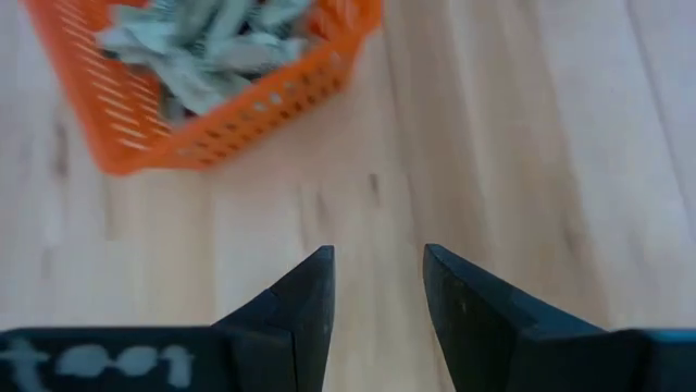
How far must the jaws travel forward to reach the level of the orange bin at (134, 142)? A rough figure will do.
0.04 m or so.
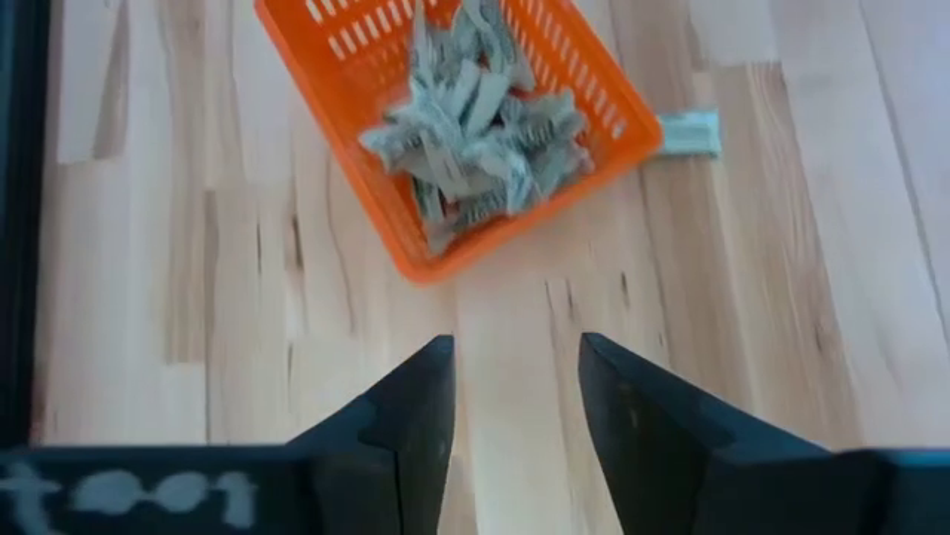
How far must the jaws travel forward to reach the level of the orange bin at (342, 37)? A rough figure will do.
0.17 m or so.
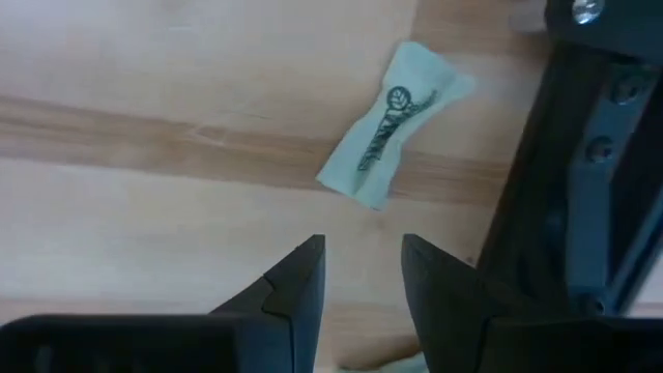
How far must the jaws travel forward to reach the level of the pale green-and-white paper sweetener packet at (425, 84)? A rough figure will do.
0.03 m or so.
